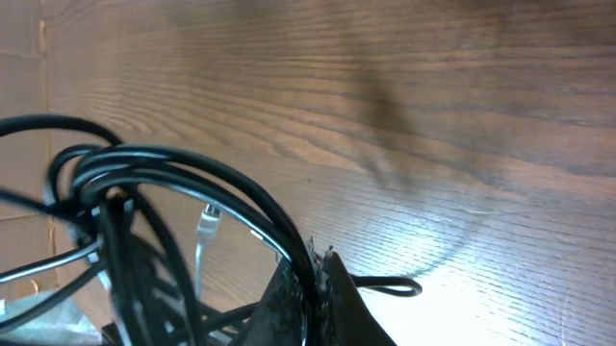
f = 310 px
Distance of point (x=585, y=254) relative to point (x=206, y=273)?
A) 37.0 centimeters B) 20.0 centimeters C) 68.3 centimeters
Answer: A)
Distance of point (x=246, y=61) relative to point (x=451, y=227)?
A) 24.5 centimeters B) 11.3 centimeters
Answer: A)
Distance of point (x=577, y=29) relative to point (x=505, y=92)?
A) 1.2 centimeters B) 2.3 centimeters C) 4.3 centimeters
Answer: C)
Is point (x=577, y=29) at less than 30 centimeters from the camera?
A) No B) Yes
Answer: B)
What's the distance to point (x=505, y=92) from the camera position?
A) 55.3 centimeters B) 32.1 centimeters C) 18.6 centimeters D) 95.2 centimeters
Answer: C)
